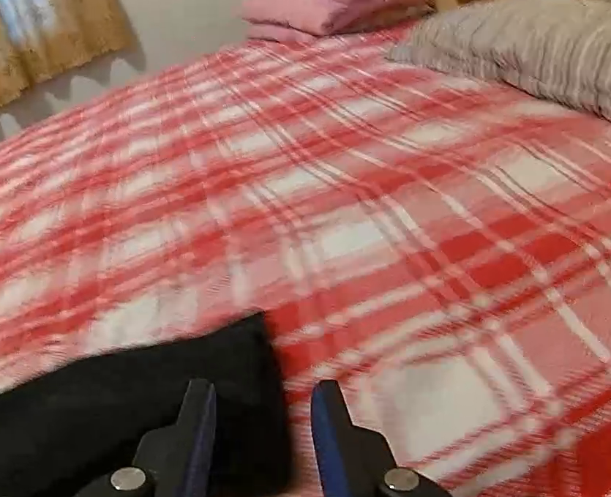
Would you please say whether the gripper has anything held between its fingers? Nothing is clearly held between them.
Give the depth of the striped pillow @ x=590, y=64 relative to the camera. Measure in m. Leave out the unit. 0.441
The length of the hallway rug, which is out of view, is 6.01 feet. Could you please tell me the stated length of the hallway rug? The hallway rug is stated to be 6.01 feet long.
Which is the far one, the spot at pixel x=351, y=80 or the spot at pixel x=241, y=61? spot at pixel x=241, y=61
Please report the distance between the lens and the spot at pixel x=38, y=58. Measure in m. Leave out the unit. 1.883
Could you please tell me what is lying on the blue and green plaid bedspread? The plaid is red and white; a black cloth lies on it.
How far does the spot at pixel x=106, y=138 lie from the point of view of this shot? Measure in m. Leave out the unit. 0.851
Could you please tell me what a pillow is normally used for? A pillow is normally used to support the head while resting or sleeping.
